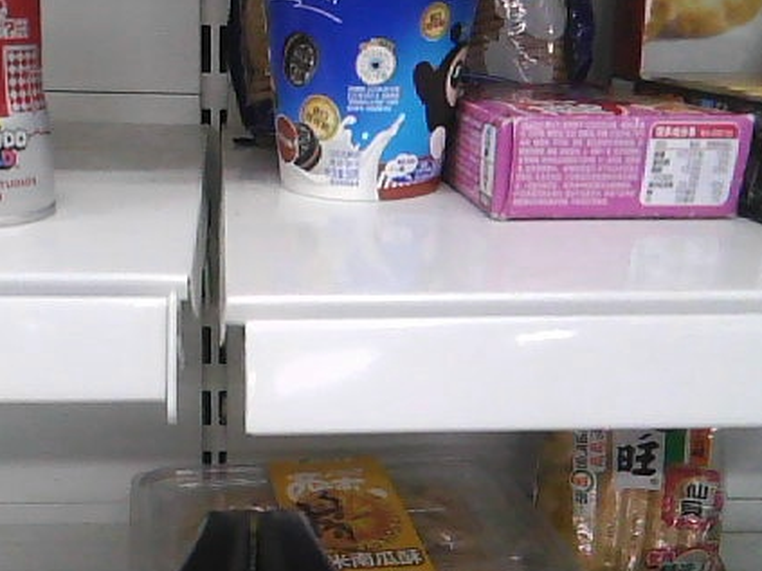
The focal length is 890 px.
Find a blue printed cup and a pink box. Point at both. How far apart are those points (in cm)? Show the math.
Blue printed cup: at (370, 26), depth ≈ 32.0 cm
Pink box: at (537, 152), depth ≈ 30.4 cm
Offset in the image plane ≈ 7.4 cm
Depth offset = 32.0 − 30.4 = 1.6 cm
Total distance = √(offset in the image plane² + depth offset²) = √(7.4² + 1.6²) = 7.6 cm
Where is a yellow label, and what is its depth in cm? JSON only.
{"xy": [350, 499], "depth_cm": 53.0}
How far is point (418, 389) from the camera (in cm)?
22.8
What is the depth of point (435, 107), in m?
0.340
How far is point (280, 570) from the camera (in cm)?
9.8
